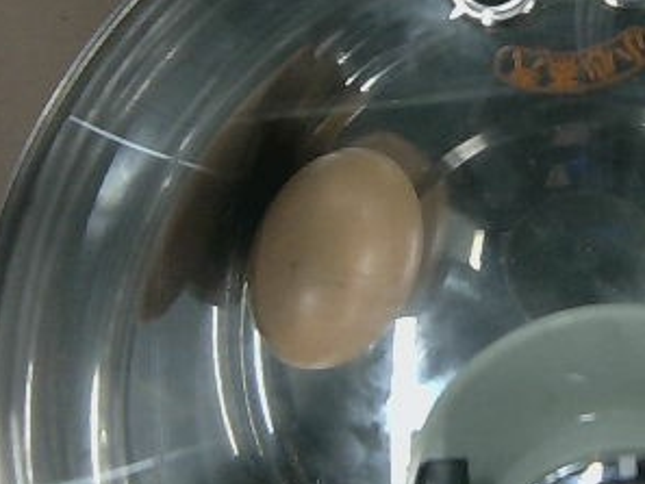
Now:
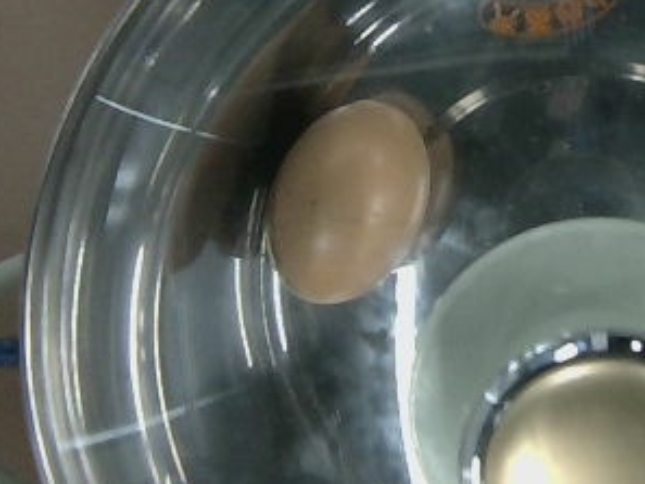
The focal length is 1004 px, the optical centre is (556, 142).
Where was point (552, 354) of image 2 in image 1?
[575, 480]
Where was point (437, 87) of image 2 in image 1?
[436, 130]
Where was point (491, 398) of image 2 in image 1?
out of view
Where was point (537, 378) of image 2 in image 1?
out of view
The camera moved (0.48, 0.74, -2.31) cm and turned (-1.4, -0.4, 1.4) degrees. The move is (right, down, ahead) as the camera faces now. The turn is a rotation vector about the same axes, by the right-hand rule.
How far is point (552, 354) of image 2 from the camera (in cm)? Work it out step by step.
Same point in image 1: (575, 480)
Lens distortion: small
Without the rotation = (575, 480) rotated by (1.4, 0.4, -1.4) degrees = (590, 452)
Disparity in y = 452 - 354 = 98 px
Pixels from centre = 452 - 142 = 310 px
Depth = (focal length × move down - pixels from centre × move ahead) / disparity = (1004 × 0.74 - 310 × (-2.31)) / 98 = (742.96 - (-716.1)) / 98 = 1459.06 / 98 = 14.9 cm
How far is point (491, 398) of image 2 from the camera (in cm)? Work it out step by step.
Same point in image 1: out of view, so can't triangulate
Depth ≈ 15.6 cm
